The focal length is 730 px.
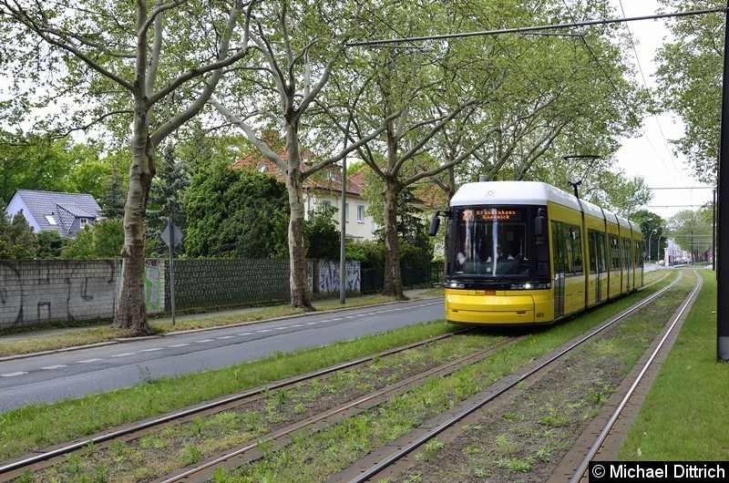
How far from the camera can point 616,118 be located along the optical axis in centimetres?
3606

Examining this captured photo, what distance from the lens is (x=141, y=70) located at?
57.8 feet

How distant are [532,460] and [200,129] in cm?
2255

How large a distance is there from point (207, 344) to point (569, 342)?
313 inches

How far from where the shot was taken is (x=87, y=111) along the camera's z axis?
1942 centimetres

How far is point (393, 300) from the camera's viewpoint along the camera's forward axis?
34094mm

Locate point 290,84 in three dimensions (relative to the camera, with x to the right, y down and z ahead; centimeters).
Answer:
(-250, -528, 2456)

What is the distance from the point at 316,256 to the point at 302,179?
950 centimetres

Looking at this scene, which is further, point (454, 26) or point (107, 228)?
point (107, 228)

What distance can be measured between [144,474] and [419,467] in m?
2.28

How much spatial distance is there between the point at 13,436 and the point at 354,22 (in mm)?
14218

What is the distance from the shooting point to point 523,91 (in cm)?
2856

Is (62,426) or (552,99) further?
(552,99)

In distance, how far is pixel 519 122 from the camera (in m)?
36.7

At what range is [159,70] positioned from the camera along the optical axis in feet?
76.3

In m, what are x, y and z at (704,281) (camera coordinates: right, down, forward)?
(23.89, 2.78, 51.31)

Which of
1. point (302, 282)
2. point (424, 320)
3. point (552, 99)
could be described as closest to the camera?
point (424, 320)

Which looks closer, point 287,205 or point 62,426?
point 62,426

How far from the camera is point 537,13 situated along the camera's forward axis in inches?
1192

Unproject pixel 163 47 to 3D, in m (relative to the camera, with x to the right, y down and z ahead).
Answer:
(-5.92, -5.70, 21.53)

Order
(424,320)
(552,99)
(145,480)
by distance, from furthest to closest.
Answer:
(552,99), (424,320), (145,480)

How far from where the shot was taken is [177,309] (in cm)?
2527

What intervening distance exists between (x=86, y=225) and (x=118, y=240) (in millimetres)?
4244
